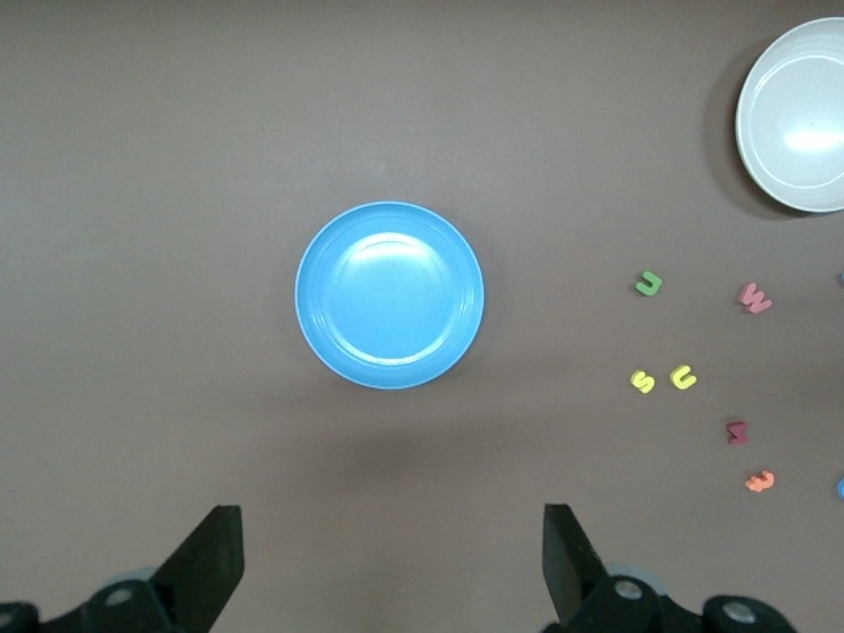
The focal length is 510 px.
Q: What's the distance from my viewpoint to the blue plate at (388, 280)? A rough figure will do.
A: 55 cm
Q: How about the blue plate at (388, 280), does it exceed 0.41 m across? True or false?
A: False
